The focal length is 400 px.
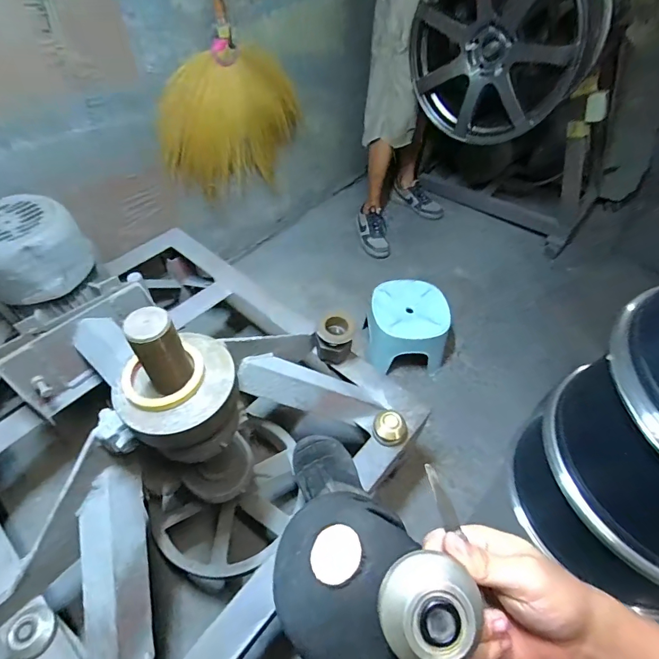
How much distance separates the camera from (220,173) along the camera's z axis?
3.808 ft

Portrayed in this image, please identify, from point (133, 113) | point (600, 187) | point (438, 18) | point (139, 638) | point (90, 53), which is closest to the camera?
point (139, 638)

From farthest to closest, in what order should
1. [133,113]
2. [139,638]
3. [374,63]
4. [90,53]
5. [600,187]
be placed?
[600,187] > [374,63] > [133,113] > [90,53] > [139,638]

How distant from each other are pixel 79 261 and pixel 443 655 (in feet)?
2.63

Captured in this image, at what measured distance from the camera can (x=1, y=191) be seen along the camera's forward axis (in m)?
0.82

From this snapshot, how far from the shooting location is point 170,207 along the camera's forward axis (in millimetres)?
1111

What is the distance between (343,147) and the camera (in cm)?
153.9

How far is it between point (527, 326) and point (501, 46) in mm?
839

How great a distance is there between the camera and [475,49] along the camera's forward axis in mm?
1055

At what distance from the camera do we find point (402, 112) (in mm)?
1227

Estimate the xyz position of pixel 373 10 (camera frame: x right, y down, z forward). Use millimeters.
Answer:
(132, -961, 1193)

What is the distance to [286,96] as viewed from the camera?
1.13 meters

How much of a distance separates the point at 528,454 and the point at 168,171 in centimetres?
115.4

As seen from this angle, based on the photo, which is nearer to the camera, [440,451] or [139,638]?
[139,638]

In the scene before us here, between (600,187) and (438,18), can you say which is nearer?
(438,18)

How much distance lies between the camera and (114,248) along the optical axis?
3.375 feet

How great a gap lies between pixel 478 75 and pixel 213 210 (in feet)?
2.77

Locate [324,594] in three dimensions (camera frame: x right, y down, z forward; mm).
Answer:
(-4, 187, 280)

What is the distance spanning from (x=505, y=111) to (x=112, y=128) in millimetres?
984

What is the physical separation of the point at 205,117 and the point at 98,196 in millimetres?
333

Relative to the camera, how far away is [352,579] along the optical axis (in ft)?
0.93

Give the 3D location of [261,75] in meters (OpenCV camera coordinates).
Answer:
(-0.180, -0.674, 1.050)

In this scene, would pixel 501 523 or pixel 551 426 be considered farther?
pixel 501 523
